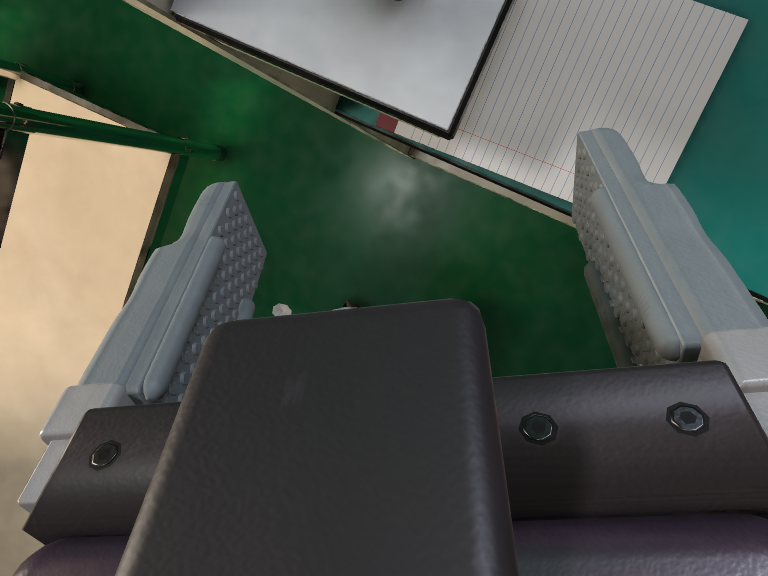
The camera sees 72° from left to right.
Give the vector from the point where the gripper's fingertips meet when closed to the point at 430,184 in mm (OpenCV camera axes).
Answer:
(108, -228, 1146)

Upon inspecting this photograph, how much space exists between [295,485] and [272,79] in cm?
44.2

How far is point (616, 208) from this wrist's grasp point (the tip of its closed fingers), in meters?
0.06

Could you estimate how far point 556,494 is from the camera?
0.06 meters

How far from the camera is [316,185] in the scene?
135.3 centimetres

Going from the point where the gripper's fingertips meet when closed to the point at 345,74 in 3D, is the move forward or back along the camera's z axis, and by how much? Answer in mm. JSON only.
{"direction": "forward", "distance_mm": 105}

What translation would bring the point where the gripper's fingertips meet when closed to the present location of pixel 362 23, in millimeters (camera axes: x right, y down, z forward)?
(-17, -101, 100)

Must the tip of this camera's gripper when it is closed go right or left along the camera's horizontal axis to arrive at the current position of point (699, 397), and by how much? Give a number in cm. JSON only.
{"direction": "right", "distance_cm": 3.3}

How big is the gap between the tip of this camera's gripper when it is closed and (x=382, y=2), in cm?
14.6

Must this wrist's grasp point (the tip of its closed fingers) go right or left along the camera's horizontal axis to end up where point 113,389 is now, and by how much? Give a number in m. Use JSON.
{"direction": "left", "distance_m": 0.057}

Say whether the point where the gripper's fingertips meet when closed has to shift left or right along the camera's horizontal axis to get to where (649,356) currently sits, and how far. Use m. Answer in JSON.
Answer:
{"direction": "right", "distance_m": 0.044}

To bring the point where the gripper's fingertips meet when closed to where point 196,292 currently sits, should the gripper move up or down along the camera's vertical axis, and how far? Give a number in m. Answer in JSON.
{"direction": "down", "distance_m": 0.027}

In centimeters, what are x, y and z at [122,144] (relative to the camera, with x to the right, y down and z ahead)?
(-49.1, -26.9, 99.3)

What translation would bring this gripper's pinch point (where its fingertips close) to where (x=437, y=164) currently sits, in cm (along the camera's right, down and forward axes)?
(10.9, -24.1, 98.9)

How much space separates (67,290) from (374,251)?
76.5 cm

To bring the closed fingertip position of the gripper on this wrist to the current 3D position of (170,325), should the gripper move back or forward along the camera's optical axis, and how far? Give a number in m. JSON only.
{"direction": "back", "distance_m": 0.045}

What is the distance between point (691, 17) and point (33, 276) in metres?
1.44

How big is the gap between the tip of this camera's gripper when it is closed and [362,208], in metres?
1.20

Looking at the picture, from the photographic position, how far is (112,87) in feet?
4.62

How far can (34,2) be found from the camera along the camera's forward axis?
4.618 feet
